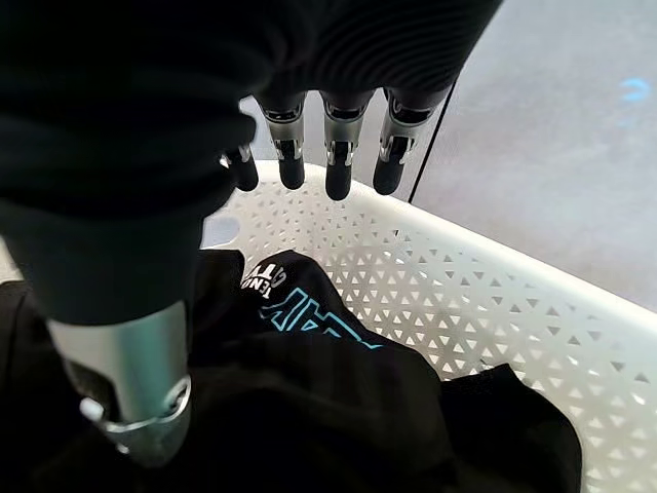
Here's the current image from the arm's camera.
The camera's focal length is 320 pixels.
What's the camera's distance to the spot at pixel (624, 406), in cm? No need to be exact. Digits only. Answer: 20
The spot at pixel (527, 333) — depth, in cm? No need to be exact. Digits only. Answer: 21
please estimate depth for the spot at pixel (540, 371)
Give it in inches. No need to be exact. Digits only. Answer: 8
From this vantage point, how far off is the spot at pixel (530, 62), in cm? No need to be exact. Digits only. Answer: 40
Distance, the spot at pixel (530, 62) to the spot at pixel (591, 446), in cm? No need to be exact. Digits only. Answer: 43
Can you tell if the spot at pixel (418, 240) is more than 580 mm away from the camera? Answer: nope
